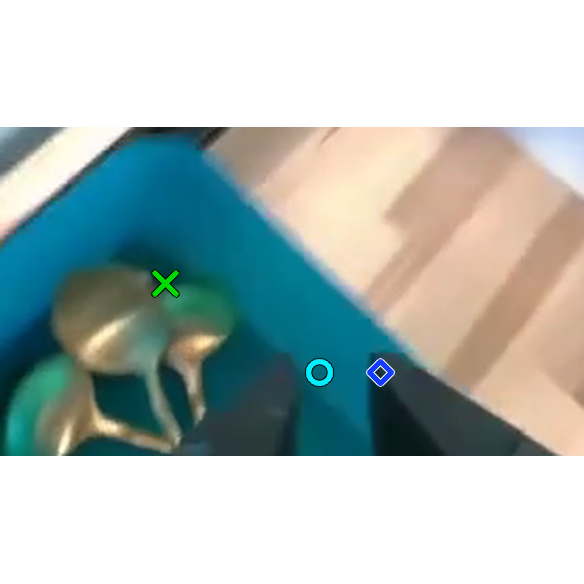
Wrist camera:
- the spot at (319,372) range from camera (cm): 24.9
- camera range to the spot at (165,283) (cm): 24.2
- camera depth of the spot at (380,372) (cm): 9.7
